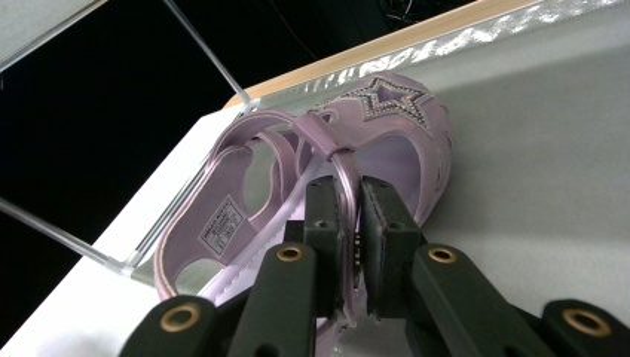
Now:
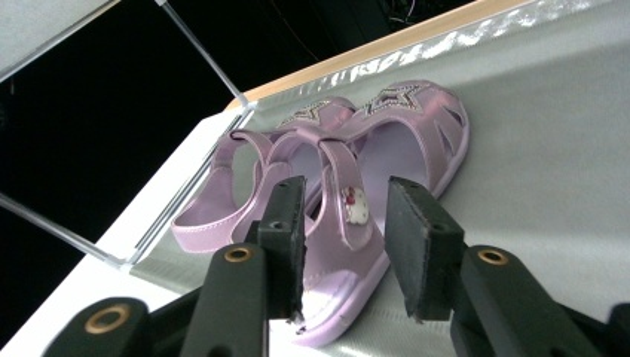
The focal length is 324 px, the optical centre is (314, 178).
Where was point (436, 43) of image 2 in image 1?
[450, 40]
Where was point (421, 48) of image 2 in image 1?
[434, 44]
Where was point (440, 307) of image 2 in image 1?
on the gripper
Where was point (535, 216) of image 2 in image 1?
[574, 220]
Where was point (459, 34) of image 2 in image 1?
[475, 31]
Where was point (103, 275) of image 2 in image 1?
[102, 279]
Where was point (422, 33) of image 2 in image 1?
[433, 29]
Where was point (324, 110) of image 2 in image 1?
[338, 108]
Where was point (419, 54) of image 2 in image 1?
[432, 51]
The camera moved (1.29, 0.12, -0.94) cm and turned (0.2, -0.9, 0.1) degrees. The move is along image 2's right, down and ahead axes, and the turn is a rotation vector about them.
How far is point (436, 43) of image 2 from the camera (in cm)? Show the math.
Match in image 1: (450, 40)
Lens distortion: small
Without the rotation = (450, 40) rotated by (-0.2, 0.9, -0.1) degrees = (456, 40)
Shift in x = 456 - 436 = 20 px
Pixels from centre = 456 - 314 = 142 px
Depth = (focal length * move right - pixels from centre * move ahead) / shift = (324 * 1.29 - 142 * (-0.94)) / 20 = (417.96 - (-133.48)) / 20 = 551.44 / 20 = 27.6 cm
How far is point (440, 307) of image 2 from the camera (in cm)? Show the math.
Match in image 1: it moves with the camera, so can't triangulate
Depth ≈ 7.0 cm
